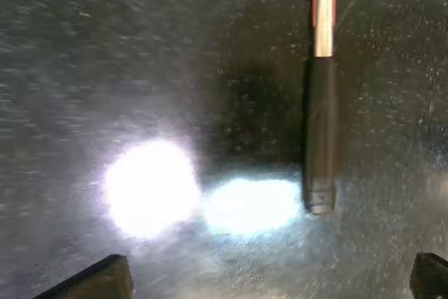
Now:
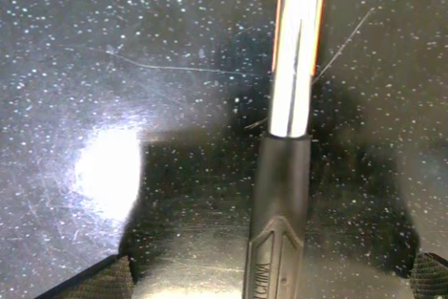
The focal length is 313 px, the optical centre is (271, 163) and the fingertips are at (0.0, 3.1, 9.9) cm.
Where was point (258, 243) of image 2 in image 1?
[313, 119]
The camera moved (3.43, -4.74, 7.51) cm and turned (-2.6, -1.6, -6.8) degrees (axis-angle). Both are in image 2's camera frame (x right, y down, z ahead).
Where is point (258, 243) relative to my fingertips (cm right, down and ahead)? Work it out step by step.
Same point in image 1: (313, 119)
Lens distortion: small
With the camera's turn undone = (313, 119) rotated by (2.6, 1.6, 6.8) degrees = (328, 110)
Parallax in y = 110 - 243 = -133 px
Pixels from centre = 110 - 163 = -53 px
Depth = (focal length × move down - pixels from centre × move ahead) / parallax = (313 × (-4.74) - (-53) × 7.51) / (-133) = (-1483.62 - (-398.03)) / (-133) = -1085.59 / (-133) = 8.2 cm
Right of the camera = (x - centre x) × depth / focal length = (258 - 271) × 8.2 / 313 = -0.3 cm
Down from the camera = (y - centre y) × depth / focal length = (243 - 163) × 8.2 / 313 = 2.1 cm
Offset = (right, down, depth) - fingertips = (-0.3, 2.1, 8.2) - (0.0, 3.1, 9.9) = (-0.3, -1.0, -1.7) cm
Between the fingers? maybe
